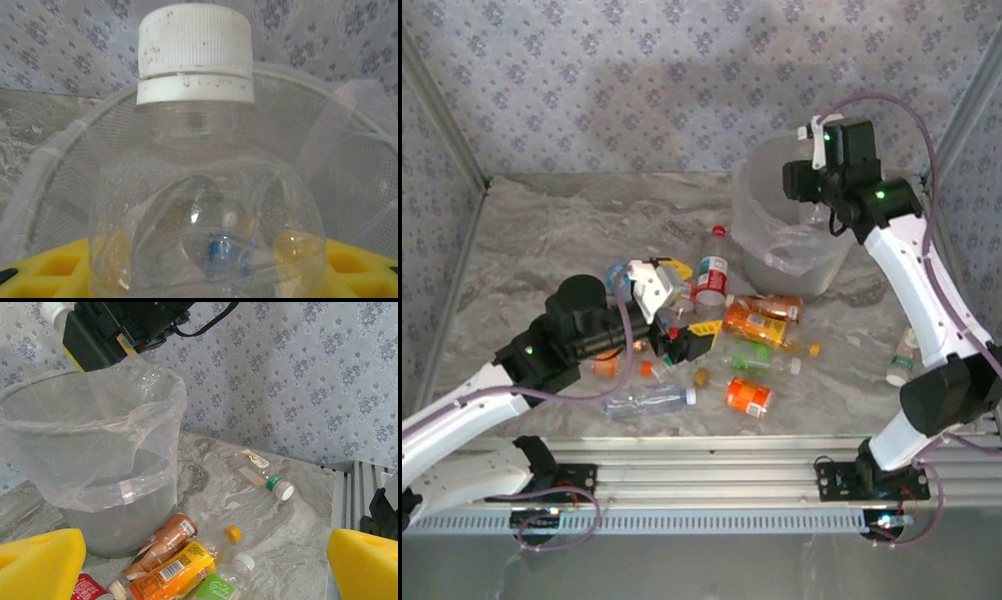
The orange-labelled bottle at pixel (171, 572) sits 11.9 inches from the gripper's fingertips.
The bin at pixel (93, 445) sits 8.5 inches from the gripper's fingertips.
